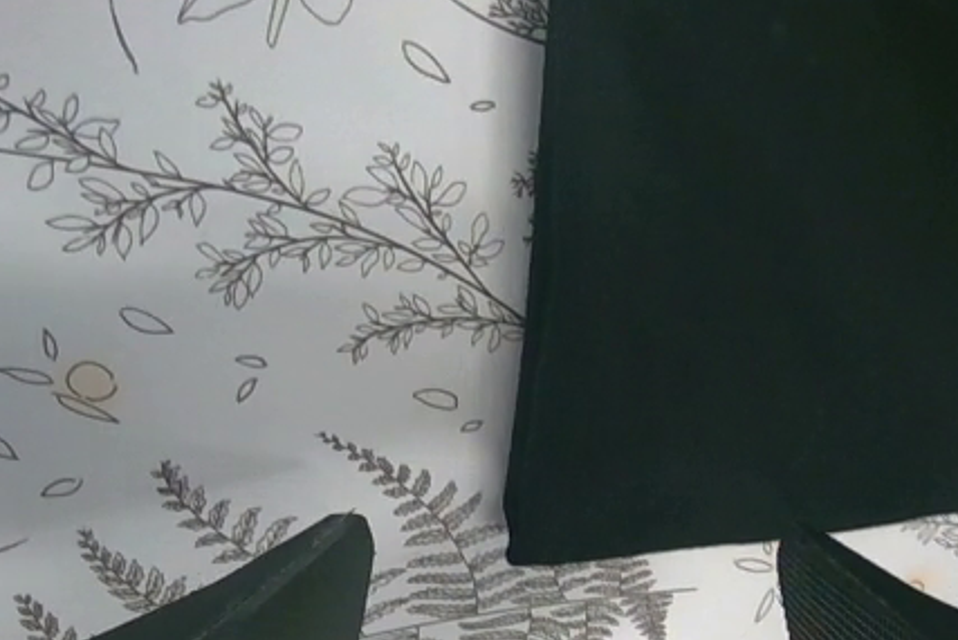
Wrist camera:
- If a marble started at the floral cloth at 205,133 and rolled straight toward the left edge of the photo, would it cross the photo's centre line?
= no
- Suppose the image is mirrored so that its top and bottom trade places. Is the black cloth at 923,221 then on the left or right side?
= right
